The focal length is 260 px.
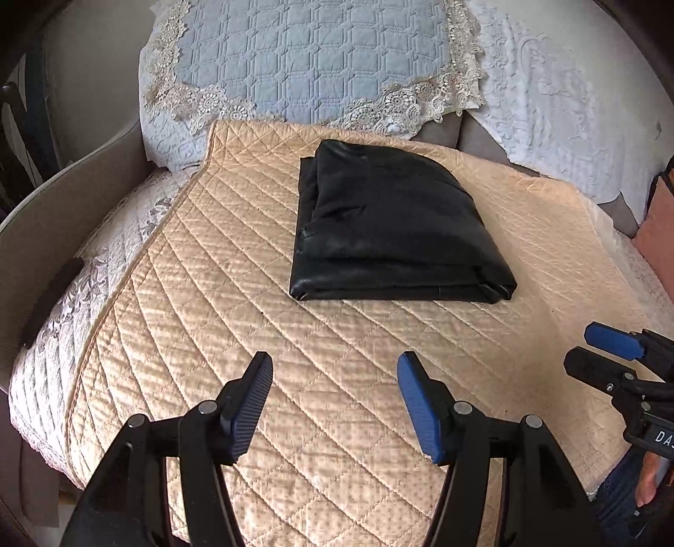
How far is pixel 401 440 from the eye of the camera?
0.132m

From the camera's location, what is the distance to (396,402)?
0.149m

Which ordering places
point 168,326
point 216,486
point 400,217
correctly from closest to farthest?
point 216,486 → point 168,326 → point 400,217

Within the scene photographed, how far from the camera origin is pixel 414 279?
20.2cm

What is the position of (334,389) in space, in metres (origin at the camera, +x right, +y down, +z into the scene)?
(0.001, 0.065, 0.155)

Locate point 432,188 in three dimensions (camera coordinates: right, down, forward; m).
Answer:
(0.114, -0.113, 0.265)

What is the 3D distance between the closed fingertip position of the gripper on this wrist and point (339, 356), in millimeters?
43

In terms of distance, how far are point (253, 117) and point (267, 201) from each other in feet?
0.722

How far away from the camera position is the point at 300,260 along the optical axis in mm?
208

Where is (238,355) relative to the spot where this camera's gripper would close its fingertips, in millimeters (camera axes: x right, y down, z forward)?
(-65, 13, 34)

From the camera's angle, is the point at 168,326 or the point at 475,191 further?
the point at 475,191

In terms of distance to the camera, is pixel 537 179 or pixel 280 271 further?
pixel 537 179

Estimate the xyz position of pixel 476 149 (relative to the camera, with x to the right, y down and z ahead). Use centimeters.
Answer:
(31.3, -29.9, 44.1)

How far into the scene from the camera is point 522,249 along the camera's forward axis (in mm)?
286

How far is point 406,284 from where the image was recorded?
202 millimetres

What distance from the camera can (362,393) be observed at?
0.153 metres

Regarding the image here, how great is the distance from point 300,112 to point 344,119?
7.9cm

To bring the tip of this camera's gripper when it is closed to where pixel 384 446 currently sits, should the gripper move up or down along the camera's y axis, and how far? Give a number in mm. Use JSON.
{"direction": "down", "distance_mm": 60}

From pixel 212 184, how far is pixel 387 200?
25.2 cm

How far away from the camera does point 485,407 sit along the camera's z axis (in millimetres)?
145

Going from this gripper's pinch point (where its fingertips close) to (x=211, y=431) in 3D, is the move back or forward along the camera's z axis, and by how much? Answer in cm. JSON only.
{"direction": "back", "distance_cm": 6.7}

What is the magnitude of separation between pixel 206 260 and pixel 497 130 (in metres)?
0.584

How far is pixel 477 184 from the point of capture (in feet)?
1.350

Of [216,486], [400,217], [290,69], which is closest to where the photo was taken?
[216,486]

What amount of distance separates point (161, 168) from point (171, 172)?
65 mm

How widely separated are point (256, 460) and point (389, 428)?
8.2 cm

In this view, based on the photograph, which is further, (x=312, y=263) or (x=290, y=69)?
(x=290, y=69)
